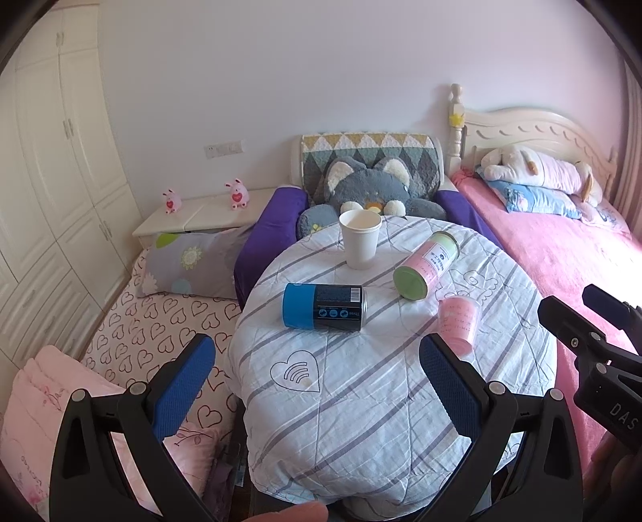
[request] Which one is deeper in the image, the blue can or pixel (225, 276)?
[reply] It's pixel (225, 276).
[request] Find a pink-green tin and give the pixel.
[reply] (425, 265)
[request] i need the depth for the table at (361, 422)
[reply] That's 23.8 cm.
